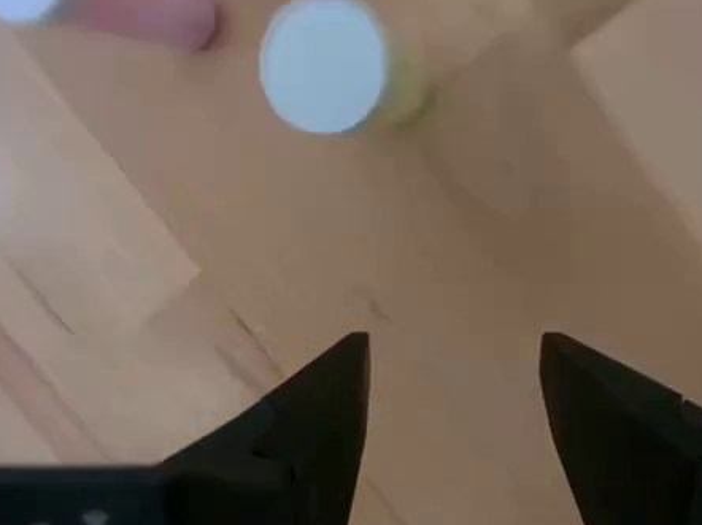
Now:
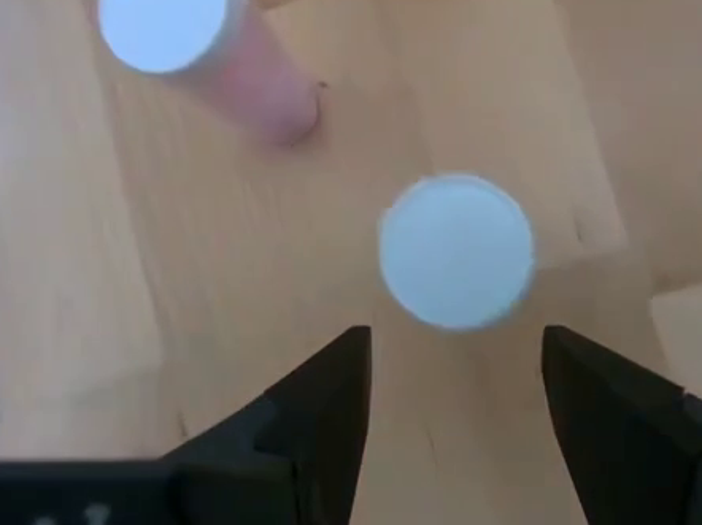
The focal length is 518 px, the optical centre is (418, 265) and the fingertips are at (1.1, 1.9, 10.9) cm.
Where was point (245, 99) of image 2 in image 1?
[134, 17]
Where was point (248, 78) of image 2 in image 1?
out of view
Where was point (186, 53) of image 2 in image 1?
out of view
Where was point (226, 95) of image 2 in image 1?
[117, 17]
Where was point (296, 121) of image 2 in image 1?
[202, 22]
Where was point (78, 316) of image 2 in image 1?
[120, 262]
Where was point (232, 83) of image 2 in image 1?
[114, 3]
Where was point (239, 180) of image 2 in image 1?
[183, 97]
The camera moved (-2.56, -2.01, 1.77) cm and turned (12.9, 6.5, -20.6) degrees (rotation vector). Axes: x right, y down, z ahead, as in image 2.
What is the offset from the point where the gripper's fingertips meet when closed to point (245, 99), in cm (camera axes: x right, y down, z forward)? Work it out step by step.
In image 1: (134, 17)
Lens distortion: small
With the camera's turn undone = (134, 17) rotated by (-12.9, -6.5, 20.6) degrees = (171, 49)
Parallax in x = 171 - 245 = -74 px
Pixels from centre = 171 - 418 = -247 px
Depth = (focal length * move right - pixels from centre * move ahead) / parallax = (518 * (-2.56) - (-247) * 1.77) / (-74) = (-1326.08 - (-437.19)) / (-74) = -888.89 / (-74) = 12.0 cm
Right of the camera = (x - centre x) * depth / focal length = (245 - 418) * 12.0 / 518 = -4.0 cm
Down from the camera = (y - centre y) * depth / focal length = (99 - 265) * 12.0 / 518 = -3.8 cm
From the fingertips = (right, down, depth) - fingertips = (-4.0, -3.8, 12.0) - (1.1, 1.9, 10.9) = (-5.1, -5.7, 1.1) cm
Between the fingers? no
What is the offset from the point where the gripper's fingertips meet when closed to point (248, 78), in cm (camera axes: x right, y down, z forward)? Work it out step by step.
In image 1: out of view, so can't triangulate
Depth: about 11.1 cm
Right of the camera = (x - centre x) * depth / focal length = (248 - 418) * 11.1 / 518 = -3.6 cm
Down from the camera = (y - centre y) * depth / focal length = (78 - 265) * 11.1 / 518 = -4.0 cm
From the fingertips = (right, down, depth) - fingertips = (-3.6, -4.0, 11.1) - (1.1, 1.9, 10.9) = (-4.7, -5.9, 0.2) cm
Between the fingers? no
